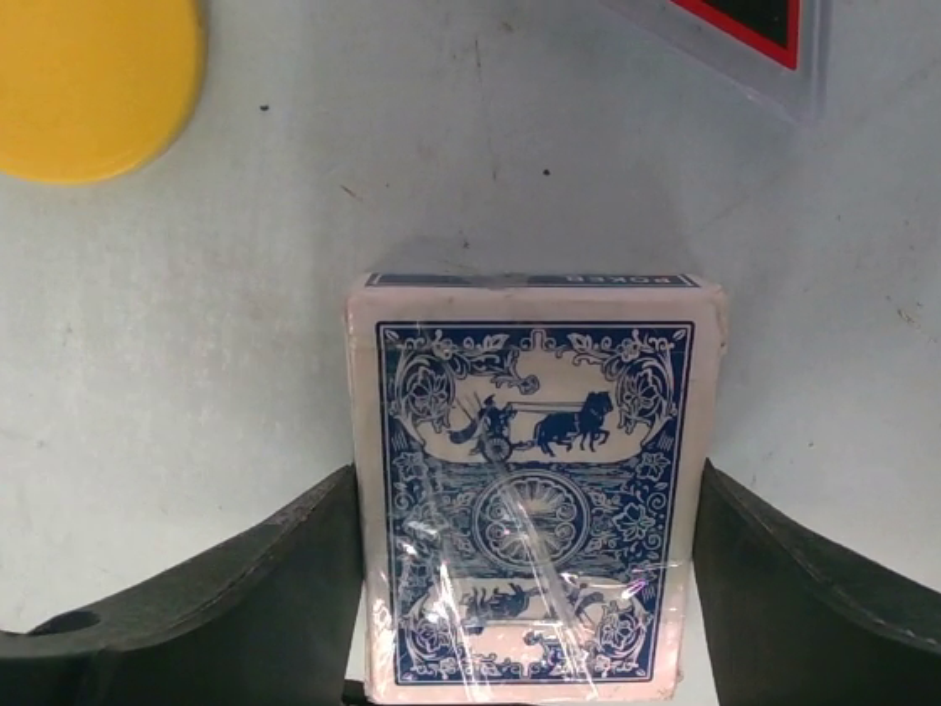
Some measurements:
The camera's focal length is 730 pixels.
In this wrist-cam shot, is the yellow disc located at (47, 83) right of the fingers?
no

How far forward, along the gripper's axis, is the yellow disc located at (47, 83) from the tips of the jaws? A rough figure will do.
3 centimeters.

